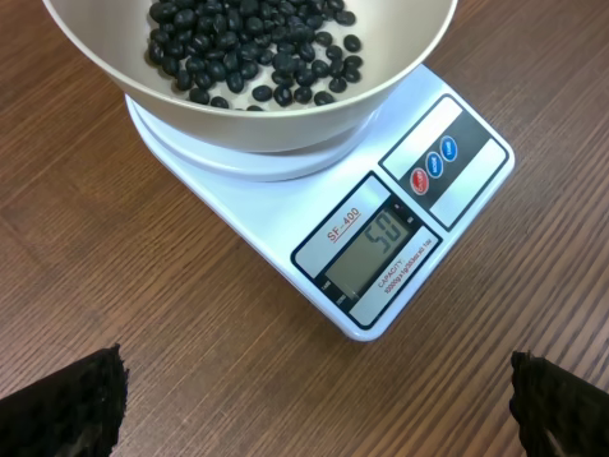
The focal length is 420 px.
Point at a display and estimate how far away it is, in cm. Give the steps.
Position in the image: (373, 248)
Opposite edges: (339, 287), (399, 219)
Size in the image = √((399 - 339)² + (287 - 219)²) = 91 px
Physical size ≈ 5.0 cm
Distance = focal length × physical size / size in the image = 420 × 5.0 / 91 = 23.1 cm
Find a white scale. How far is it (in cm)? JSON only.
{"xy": [354, 209], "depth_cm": 22.3}
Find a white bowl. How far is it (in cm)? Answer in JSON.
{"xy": [106, 23], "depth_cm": 18.4}
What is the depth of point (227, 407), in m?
0.209
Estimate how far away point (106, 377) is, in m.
0.088
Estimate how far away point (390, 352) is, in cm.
22.8
